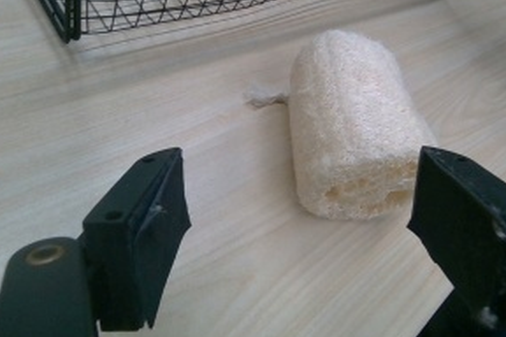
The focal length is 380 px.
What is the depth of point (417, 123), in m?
0.16
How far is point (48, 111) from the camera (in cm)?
16.5
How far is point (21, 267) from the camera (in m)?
0.06
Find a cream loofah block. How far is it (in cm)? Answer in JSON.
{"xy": [357, 125], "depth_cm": 15.6}
